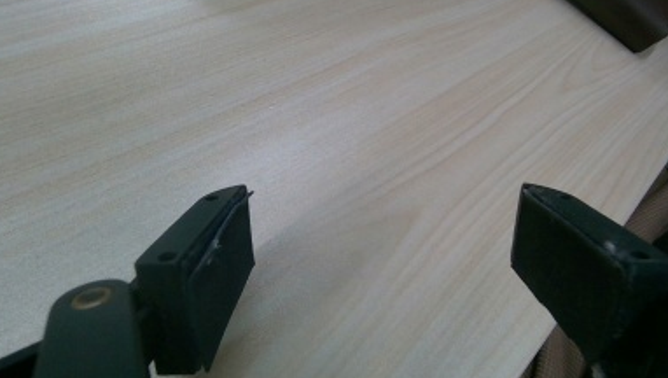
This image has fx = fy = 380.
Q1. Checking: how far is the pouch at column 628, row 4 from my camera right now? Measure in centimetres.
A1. About 24.6 cm from the camera.

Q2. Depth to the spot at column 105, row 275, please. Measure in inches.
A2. Close to 4.6 in.

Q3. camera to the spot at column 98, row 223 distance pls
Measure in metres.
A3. It's about 0.121 m away.

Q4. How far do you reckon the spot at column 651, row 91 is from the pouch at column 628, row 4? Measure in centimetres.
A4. Just about 6.1 cm.

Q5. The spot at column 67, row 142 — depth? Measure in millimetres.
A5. It's 128 mm away.

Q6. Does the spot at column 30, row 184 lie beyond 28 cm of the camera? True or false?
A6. false

